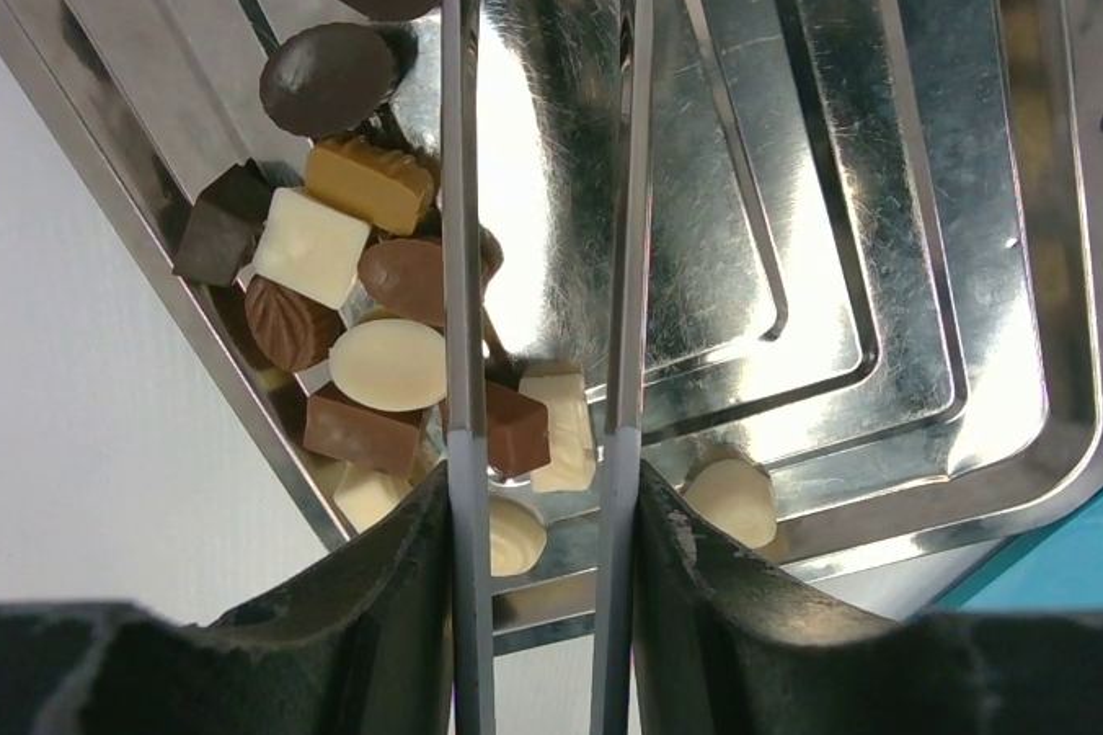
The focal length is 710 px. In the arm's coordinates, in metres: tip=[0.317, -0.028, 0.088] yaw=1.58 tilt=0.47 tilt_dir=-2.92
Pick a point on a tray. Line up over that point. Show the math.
Tray: at (891, 347)
Going straight down, the gripper lands at: (573, 341)
Error right in the picture ≈ 0.096 m
Error up in the picture ≈ 0.001 m
Picture right, in the arm's axes = (cos(yaw), sin(yaw)) = (cos(1.58), sin(1.58)) = (-0.009, 1.000)
Picture up, in the arm's axes = (-sin(yaw), cos(yaw)) = (-1.000, -0.009)
Move = error right * picture right + error up * picture up = 0.096 * (-0.009, 1.000) + 0.001 * (-1.000, -0.009) = (-0.002, 0.096) m
Goal = tip + move = (0.317, -0.028) + (-0.002, 0.096) = (0.315, 0.068) m
Length of the move = sqrt((-0.002)^2 + 0.096^2) = 0.096 m
Lined up already (within 0.02 m)? 0.096 >= 0.02, so no
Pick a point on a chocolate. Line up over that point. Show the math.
Chocolate: at (224, 227)
Going straight down, the gripper lands at: (573, 341)
Error right in the picture ≈ -0.091 m
Error up in the picture ≈ 0.040 m
Picture right, in the arm's axes = (cos(yaw), sin(yaw)) = (cos(1.58), sin(1.58)) = (-0.009, 1.000)
Picture up, in the arm's axes = (-sin(yaw), cos(yaw)) = (-1.000, -0.009)
Move = error right * picture right + error up * picture up = -0.091 * (-0.009, 1.000) + 0.040 * (-1.000, -0.009) = (-0.039, -0.091) m
Goal = tip + move = (0.317, -0.028) + (-0.039, -0.091) = (0.278, -0.119) m
Length of the move = sqrt((-0.039)^2 + (-0.091)^2) = 0.099 m
Lined up already (within 0.02 m)? 0.099 >= 0.02, so no
